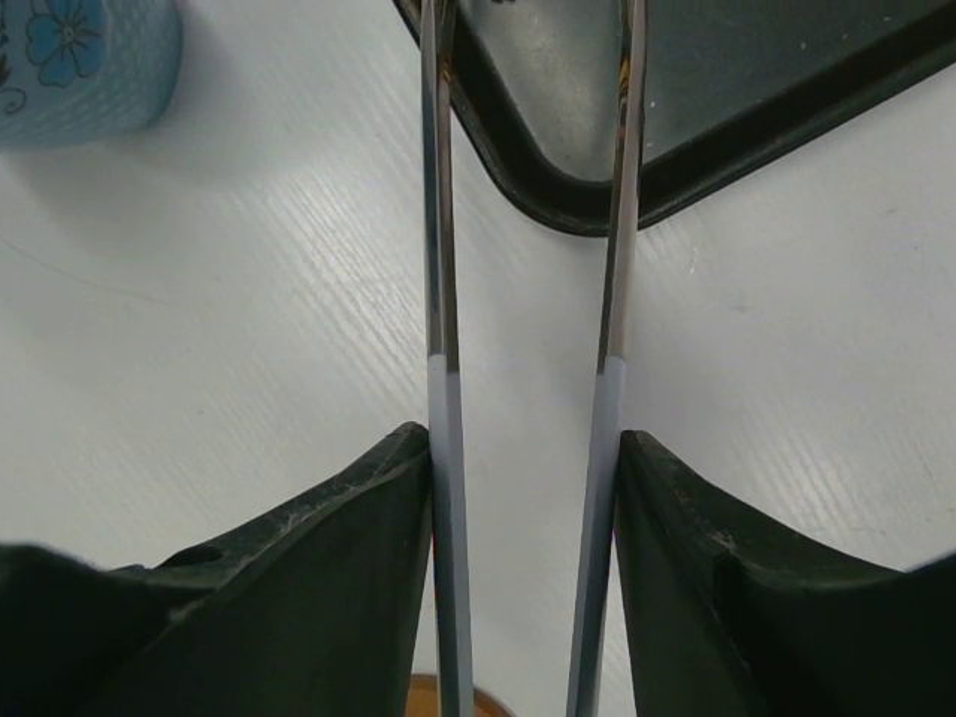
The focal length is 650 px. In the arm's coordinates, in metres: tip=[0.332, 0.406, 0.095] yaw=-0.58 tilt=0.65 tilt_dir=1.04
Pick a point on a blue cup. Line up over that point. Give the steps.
Blue cup: pixel (35, 73)
Spot straight below the gripper: (535, 355)
Error right in the image ≈ -0.108 m
Error up in the image ≈ 0.079 m
Image right, in the arm's axes = (cos(yaw), sin(yaw)) = (cos(-0.58), sin(-0.58)) = (0.836, -0.548)
Image up, in the arm's axes = (-sin(yaw), cos(yaw)) = (0.548, 0.836)
Move = error right × image right + error up × image up = -0.108 × (0.836, -0.548) + 0.079 × (0.548, 0.836) = (-0.047, 0.125) m
Target = tip + move = (0.332, 0.406) + (-0.047, 0.125) = (0.285, 0.531) m
Length of the move = √((-0.047)² + 0.125²) = 0.134 m
Lined up to begin with (within 0.02 m)? 0.134 ≥ 0.02, so no
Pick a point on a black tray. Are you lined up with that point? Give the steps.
Black tray: pixel (770, 67)
Spot straight below the gripper: (535, 355)
Error right in the image ≈ 0.073 m
Error up in the image ≈ 0.095 m
Image right, in the arm's axes = (cos(yaw), sin(yaw)) = (cos(-0.58), sin(-0.58)) = (0.836, -0.548)
Image up, in the arm's axes = (-sin(yaw), cos(yaw)) = (0.548, 0.836)
Move = error right × image right + error up × image up = 0.073 × (0.836, -0.548) + 0.095 × (0.548, 0.836) = (0.113, 0.039) m
Target = tip + move = (0.332, 0.406) + (0.113, 0.039) = (0.445, 0.445) m
Length of the move = √(0.113² + 0.039²) = 0.120 m
Lined up (within 0.02 m)? 0.120 ≥ 0.02, so no
